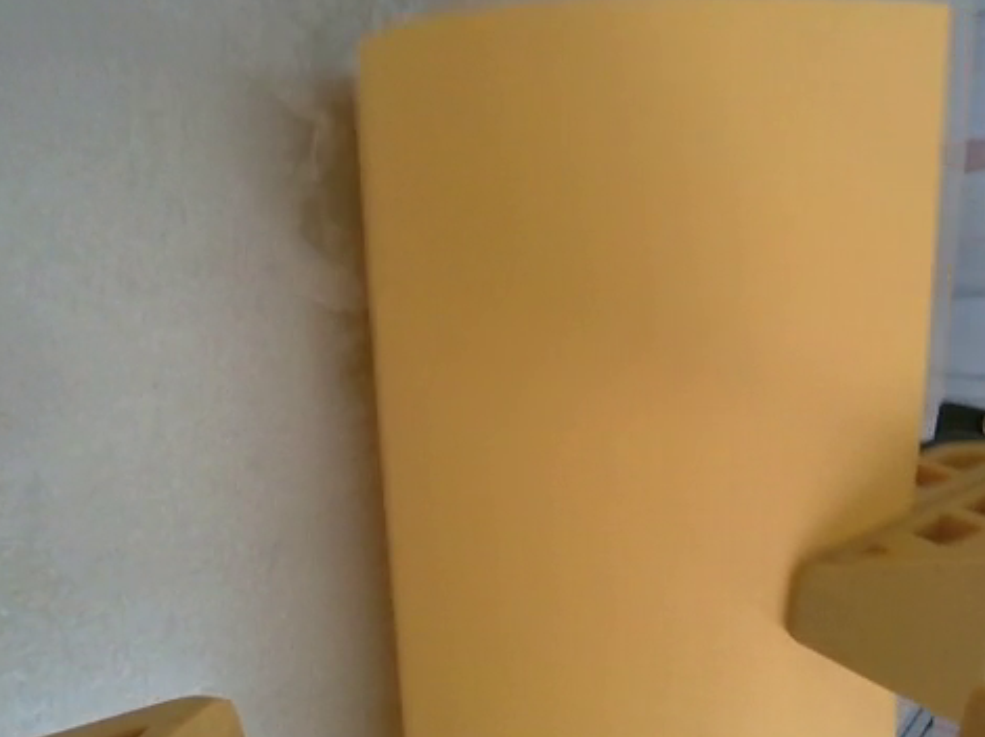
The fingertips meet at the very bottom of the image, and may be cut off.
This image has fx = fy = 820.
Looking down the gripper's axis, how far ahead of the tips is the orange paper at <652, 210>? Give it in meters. Approx. 0.064 m.
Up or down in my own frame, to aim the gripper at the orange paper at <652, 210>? Up.
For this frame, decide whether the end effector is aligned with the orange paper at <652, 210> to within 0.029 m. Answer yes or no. No
